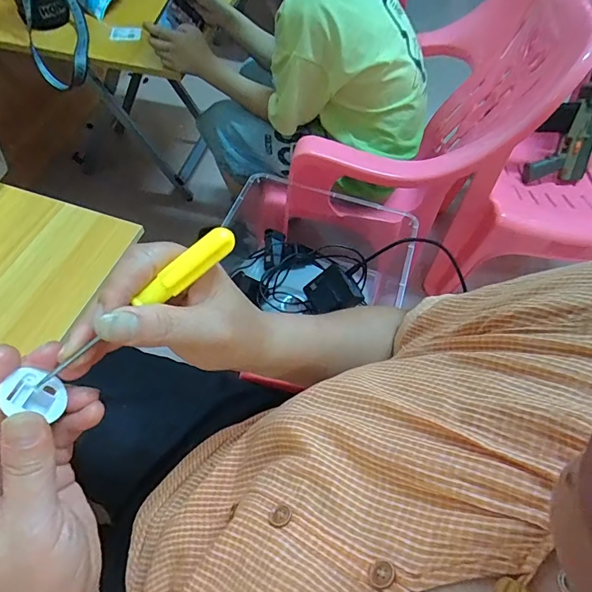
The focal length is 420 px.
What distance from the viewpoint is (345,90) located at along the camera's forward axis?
2.429 feet

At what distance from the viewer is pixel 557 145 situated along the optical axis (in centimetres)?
99.5

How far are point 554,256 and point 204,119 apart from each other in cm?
82.1

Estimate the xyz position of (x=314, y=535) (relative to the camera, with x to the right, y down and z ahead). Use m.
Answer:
(0.010, 0.129, 0.224)

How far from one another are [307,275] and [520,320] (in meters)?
0.543

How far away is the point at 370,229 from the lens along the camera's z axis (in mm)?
878

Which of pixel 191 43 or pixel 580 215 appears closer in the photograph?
pixel 191 43

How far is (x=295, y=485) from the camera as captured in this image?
24.9cm

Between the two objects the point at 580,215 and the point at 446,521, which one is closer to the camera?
the point at 446,521

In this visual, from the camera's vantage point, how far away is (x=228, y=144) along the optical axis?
2.881ft

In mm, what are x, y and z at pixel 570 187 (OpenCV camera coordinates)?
(665, -264, 1006)

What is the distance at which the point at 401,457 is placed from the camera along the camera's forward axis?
226 millimetres

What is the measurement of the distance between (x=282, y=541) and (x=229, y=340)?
113mm

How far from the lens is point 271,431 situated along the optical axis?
287 millimetres

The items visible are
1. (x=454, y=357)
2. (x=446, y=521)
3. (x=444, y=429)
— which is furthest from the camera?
(x=454, y=357)

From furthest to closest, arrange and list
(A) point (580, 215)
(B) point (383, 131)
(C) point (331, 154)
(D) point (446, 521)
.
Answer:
(A) point (580, 215)
(B) point (383, 131)
(C) point (331, 154)
(D) point (446, 521)

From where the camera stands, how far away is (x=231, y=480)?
0.302 meters

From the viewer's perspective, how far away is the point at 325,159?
0.677m

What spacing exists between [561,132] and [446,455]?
100.1 cm

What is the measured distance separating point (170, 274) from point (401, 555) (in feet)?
0.613

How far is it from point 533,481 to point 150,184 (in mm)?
1470

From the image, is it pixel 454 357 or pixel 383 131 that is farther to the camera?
pixel 383 131

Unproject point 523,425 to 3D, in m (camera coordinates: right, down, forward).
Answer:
(0.112, 0.064, 0.204)
